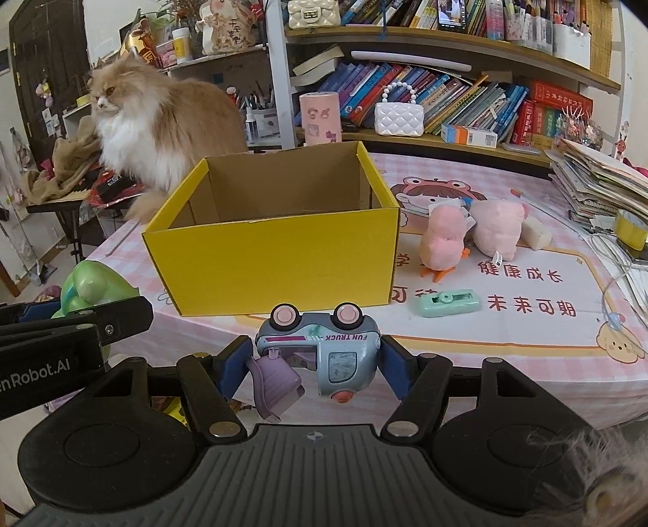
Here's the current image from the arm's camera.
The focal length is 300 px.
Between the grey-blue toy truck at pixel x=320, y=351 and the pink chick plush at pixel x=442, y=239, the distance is 25.1 centimeters.
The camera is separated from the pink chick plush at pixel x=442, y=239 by 31.6 centimeters.
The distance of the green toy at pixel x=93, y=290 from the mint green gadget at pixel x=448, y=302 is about 30.4 centimeters.
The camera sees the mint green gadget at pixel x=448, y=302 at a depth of 29.3 centimeters.
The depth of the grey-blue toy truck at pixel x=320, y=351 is 11.8 centimeters.
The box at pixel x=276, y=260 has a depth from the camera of 27.6 centimeters.
